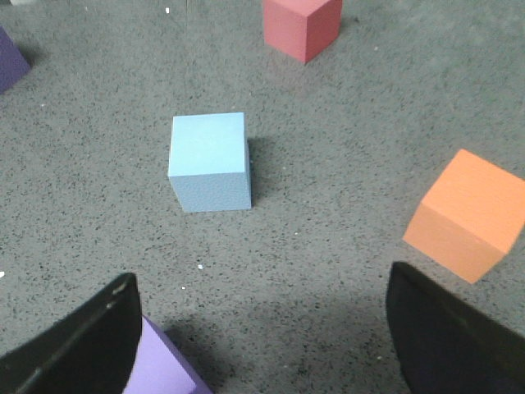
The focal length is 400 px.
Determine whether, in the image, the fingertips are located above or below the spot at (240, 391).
above
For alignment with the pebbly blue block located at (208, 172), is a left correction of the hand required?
yes
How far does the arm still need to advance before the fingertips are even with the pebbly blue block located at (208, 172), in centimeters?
approximately 19 centimeters
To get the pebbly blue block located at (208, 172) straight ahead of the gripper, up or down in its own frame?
down
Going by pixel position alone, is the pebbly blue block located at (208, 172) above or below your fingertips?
above
